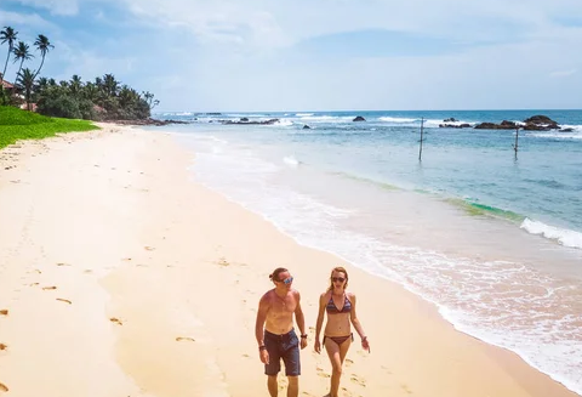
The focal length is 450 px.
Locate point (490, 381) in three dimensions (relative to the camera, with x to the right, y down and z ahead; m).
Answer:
(2.61, 2.41, 5.96)

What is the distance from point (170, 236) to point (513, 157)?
37034 mm

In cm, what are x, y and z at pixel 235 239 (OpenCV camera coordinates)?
(-142, 105, 1126)

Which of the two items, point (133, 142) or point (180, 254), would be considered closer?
point (180, 254)

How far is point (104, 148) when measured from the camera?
28829 millimetres

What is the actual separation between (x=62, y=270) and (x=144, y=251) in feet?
6.81

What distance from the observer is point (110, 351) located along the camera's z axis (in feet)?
16.4

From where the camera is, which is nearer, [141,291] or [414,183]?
[141,291]

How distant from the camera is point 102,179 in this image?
16327mm

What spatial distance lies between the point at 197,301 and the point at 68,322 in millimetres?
2038

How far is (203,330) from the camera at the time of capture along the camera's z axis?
601 cm

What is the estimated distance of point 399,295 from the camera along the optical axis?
853 cm

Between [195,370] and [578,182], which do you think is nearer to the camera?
[195,370]

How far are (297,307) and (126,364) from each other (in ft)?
6.82

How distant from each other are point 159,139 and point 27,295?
45.1 metres

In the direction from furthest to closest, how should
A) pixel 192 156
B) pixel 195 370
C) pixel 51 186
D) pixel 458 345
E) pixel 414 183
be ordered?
pixel 192 156 → pixel 414 183 → pixel 51 186 → pixel 458 345 → pixel 195 370

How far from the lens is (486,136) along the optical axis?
68318 millimetres

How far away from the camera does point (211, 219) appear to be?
13.1 meters

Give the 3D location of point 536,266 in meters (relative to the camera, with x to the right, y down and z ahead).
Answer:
(5.66, 1.58, 10.65)

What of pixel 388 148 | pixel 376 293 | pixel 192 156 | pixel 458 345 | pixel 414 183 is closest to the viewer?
pixel 458 345

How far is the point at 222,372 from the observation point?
511 centimetres

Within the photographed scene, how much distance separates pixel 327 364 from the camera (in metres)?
5.81

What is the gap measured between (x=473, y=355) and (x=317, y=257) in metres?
4.37
